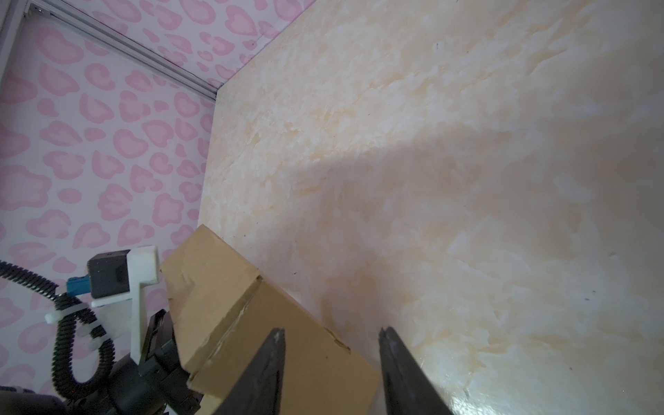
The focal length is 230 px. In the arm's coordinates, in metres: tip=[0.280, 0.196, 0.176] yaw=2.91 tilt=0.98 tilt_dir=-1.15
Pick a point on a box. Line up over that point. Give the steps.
Box: pixel (227, 306)
Where the gripper would land: (450, 301)
Error right in the picture ~ -0.075 m
Error up in the picture ~ 0.008 m, after correcting for the viewing angle (in raw pixels, the point is below the landing spot)
Picture right, in the arm's axes = (cos(yaw), sin(yaw)) = (cos(2.91), sin(2.91)) = (-0.973, 0.230)
Picture up, in the arm's axes = (-sin(yaw), cos(yaw)) = (-0.230, -0.973)
Move = error right * picture right + error up * picture up = -0.075 * (-0.973, 0.230) + 0.008 * (-0.230, -0.973) = (0.071, -0.025) m
New position = tip + move = (0.280, 0.196) + (0.071, -0.025) = (0.351, 0.171) m
Distance to move = sqrt(0.071**2 + (-0.025)**2) = 0.075 m
Already lined up (within 0.02 m)? 0.075 >= 0.02, so no
